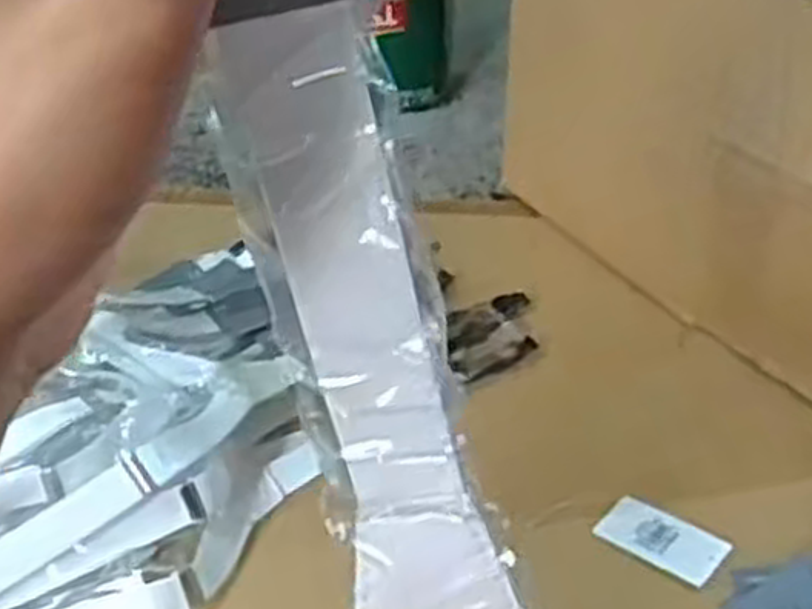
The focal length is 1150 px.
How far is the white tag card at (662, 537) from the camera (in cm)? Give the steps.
Edges: (606, 512), (720, 569)
True span ≈ 7.7 cm
Span in the image = sqrt((720 - 606)^2 + (569 - 512)^2) = 127 px
Distance from the camera = focal length * true span / span in the image = 1150 * 7.7 / 127 = 69.7 cm
